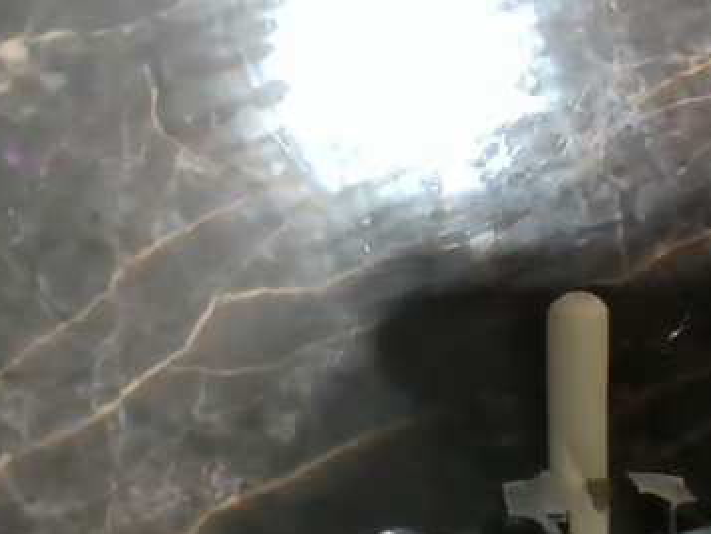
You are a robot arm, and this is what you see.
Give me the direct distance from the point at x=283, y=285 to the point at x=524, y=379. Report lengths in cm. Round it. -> 8
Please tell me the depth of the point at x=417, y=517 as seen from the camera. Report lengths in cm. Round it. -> 27
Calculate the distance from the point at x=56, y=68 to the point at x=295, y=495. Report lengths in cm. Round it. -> 14
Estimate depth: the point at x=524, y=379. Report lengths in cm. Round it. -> 26
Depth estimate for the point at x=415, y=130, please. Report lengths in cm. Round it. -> 26
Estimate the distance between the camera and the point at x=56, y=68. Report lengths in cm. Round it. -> 26
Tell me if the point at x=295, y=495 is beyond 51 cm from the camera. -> No
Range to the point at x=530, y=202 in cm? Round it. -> 26
